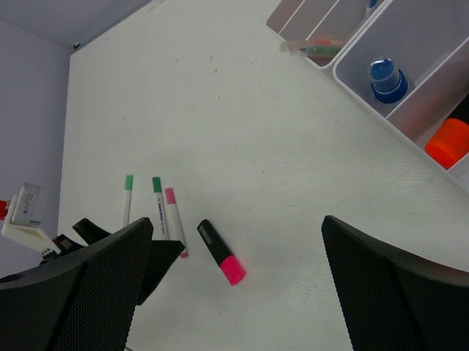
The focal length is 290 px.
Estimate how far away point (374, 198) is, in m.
0.307
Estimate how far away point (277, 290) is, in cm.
36.6
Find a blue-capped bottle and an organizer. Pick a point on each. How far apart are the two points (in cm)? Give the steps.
Blue-capped bottle: pixel (391, 85), depth ≈ 19.7 cm
Organizer: pixel (422, 34), depth ≈ 20.8 cm
Gap in the image plane ≈ 5.0 cm
Depth gap = 20.8 − 19.7 = 1.1 cm
Distance = √(gap in the image plane² + depth gap²) = √(5.0² + 1.1²) = 5.1 cm
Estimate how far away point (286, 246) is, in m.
0.365
